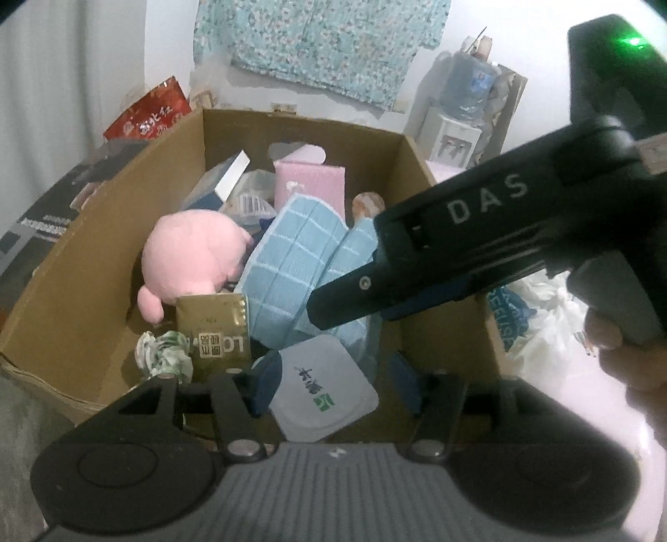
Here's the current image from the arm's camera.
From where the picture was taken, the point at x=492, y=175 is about 8.4 cm away.
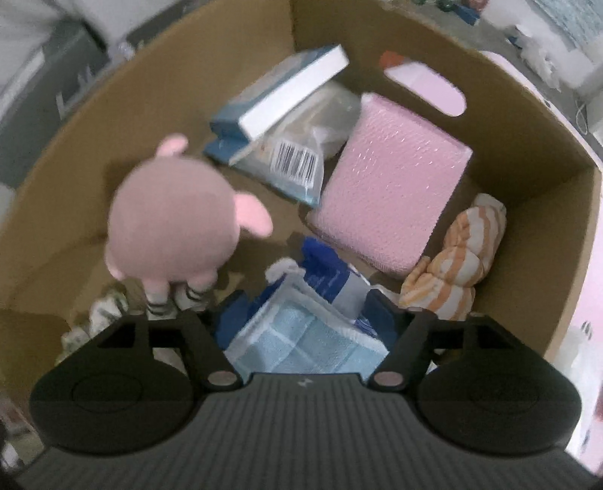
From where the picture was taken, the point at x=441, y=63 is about 15.9 cm away.
